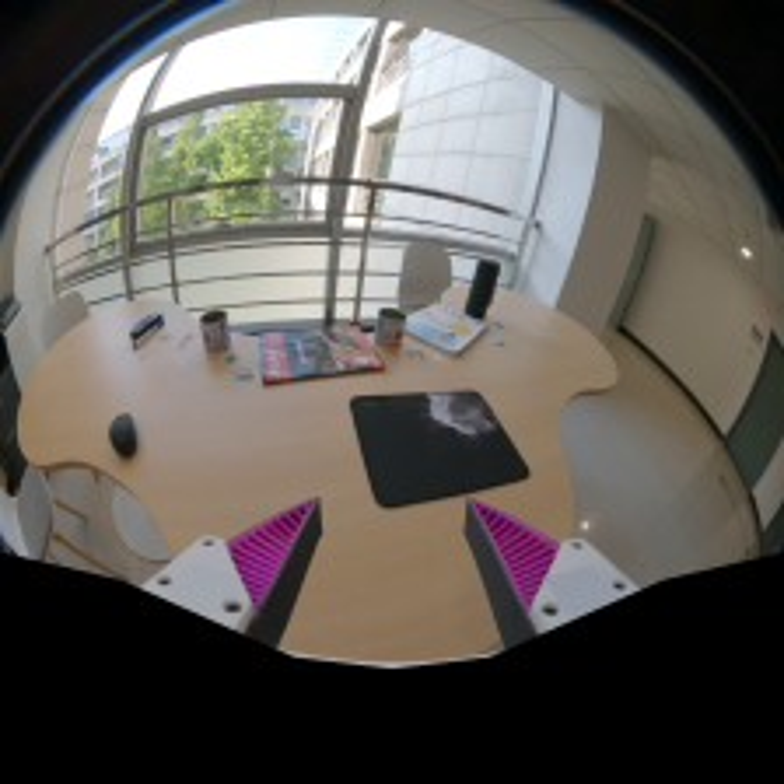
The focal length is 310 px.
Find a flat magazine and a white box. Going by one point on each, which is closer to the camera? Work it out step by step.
Flat magazine: at (316, 355), depth ≈ 69.2 cm
White box: at (446, 330), depth ≈ 88.7 cm
Compare the depths: 69.2 < 88.7
Closer to the camera: flat magazine
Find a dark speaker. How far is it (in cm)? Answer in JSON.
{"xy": [481, 292], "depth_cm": 97.6}
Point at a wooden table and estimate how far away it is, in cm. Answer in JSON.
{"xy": [246, 439], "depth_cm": 47.7}
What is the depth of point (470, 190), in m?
1.98
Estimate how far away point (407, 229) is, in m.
1.92
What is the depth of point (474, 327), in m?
0.94
